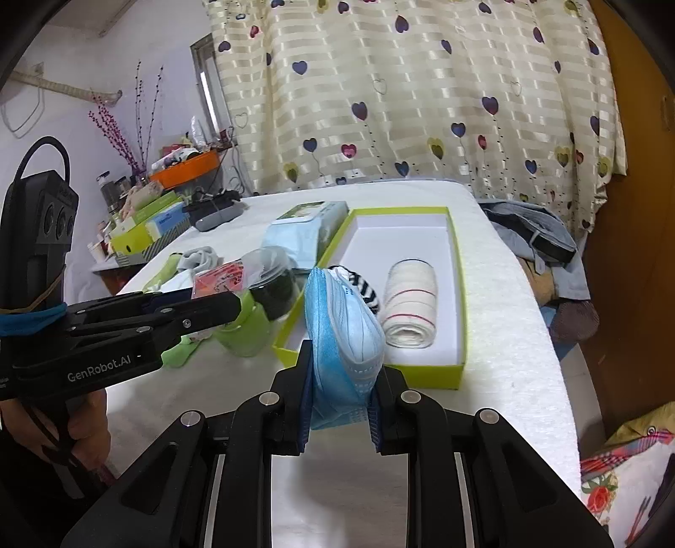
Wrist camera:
In image terms, the vertical direction the white towel at 409,312 must move to reach the cloth at 498,98 is up.
To place the blue face mask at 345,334 at the cloth at 498,98, the robot would have to move it horizontally to the right in the image.
toward the blue face mask, the camera-relative depth direction for the cloth at 498,98: closer
